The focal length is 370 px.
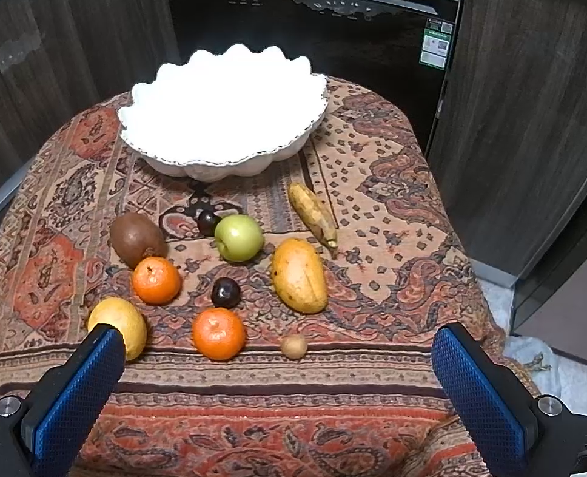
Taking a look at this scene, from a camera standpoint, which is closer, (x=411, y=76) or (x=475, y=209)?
(x=411, y=76)

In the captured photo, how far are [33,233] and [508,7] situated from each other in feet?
2.430

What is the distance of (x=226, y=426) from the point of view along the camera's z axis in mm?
281

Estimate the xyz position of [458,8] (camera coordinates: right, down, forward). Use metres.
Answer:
(0.256, -0.343, 0.448)

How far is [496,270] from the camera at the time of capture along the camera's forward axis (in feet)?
2.732

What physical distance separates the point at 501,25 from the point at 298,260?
1.520 ft

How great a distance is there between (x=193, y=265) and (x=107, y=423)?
18.7cm

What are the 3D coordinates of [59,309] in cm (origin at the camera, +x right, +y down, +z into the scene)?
(-25.3, 8.1, 34.6)

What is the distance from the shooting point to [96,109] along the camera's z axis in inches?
22.71

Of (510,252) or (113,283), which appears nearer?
(113,283)

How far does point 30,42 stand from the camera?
1.523 ft

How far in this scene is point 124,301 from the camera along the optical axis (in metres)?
0.312

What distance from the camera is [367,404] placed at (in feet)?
0.959

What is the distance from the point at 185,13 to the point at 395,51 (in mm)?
454

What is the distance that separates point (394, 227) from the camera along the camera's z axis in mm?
405

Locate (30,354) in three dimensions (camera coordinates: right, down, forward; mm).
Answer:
(-275, 128, 311)

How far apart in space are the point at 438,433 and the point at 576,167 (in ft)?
1.814

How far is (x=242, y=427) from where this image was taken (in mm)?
282

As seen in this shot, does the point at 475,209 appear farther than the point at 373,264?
Yes

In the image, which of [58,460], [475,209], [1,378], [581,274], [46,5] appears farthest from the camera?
[475,209]

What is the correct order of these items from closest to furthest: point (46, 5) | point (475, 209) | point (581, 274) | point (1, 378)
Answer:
point (1, 378)
point (46, 5)
point (581, 274)
point (475, 209)

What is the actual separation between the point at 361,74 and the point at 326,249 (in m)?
0.393

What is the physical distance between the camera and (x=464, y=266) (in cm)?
37.1
